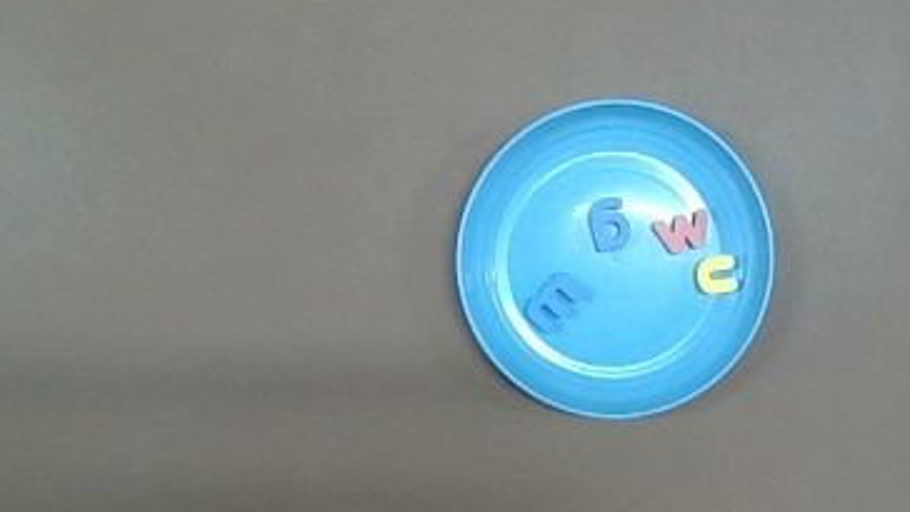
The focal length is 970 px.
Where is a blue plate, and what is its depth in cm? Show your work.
Position in the image: (616, 236)
Edges: (616, 101), (616, 418)
Size in the image = 418 - 101 = 317 px
Real size ≈ 19.8 cm
Depth = focal length × real size / size in the image = 970 × 19.8 / 317 = 60.6 cm
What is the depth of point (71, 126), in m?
0.621
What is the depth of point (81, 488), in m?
0.653
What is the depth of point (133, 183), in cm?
62.5
